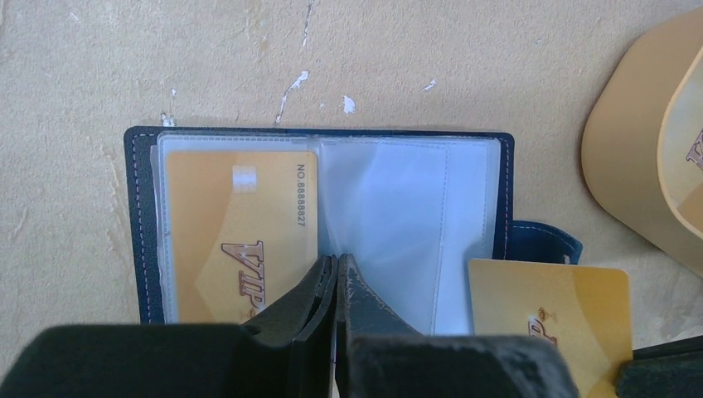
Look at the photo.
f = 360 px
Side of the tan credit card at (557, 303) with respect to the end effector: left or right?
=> right
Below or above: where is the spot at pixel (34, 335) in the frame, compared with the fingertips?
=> below
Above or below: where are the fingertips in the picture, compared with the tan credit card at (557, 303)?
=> above
